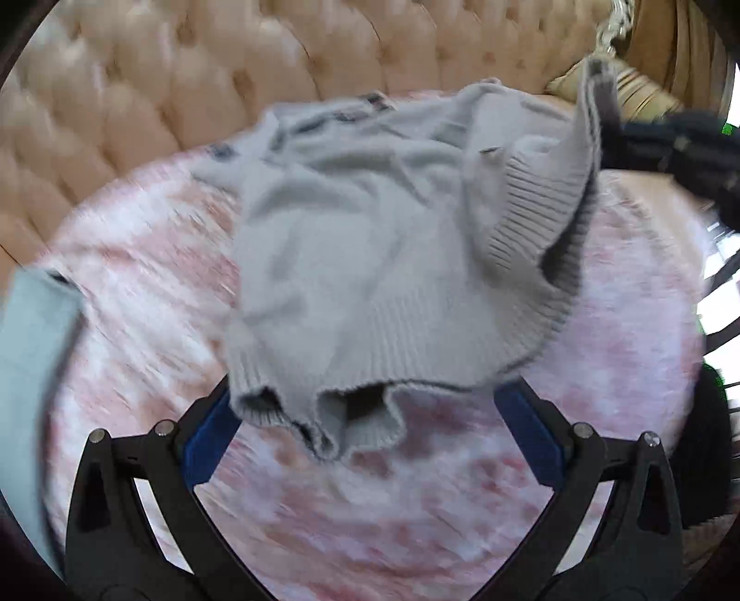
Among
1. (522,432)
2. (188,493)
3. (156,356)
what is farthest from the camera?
(156,356)

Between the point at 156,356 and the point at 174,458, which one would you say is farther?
the point at 156,356

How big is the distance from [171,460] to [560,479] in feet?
0.36

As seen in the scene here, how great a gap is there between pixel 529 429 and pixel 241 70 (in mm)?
492

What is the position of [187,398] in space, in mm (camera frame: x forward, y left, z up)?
(165, 133, -73)

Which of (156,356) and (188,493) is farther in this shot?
(156,356)

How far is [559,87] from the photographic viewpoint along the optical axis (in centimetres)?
47.8

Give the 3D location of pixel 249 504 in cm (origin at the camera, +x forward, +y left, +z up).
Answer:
(12.8, 7.4, -12.6)

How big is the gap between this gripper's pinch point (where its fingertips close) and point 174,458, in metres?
0.09

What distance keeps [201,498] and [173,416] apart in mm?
64

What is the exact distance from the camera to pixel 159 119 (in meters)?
0.27

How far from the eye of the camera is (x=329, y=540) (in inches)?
4.62

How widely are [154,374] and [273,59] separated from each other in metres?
0.43

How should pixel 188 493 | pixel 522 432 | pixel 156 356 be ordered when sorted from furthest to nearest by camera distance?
pixel 156 356 → pixel 522 432 → pixel 188 493

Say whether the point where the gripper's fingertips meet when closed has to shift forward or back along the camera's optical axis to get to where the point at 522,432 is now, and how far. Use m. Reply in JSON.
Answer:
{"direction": "back", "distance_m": 0.044}

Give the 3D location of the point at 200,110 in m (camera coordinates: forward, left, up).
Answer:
(0.299, 0.254, 0.274)

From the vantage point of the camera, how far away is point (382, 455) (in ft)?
0.48

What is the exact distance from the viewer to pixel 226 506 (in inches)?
4.87

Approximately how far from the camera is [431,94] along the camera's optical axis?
434 millimetres

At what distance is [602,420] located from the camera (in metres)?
0.13

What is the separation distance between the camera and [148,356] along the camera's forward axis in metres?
0.18

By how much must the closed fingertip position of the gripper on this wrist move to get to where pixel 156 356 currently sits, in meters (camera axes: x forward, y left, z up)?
(0.049, 0.174, -0.014)

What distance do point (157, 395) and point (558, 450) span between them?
0.792 ft

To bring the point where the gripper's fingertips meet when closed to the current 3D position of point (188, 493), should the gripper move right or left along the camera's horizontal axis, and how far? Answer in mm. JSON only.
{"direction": "left", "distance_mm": 43}

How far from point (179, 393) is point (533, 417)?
0.709 feet

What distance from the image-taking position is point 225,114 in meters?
0.33
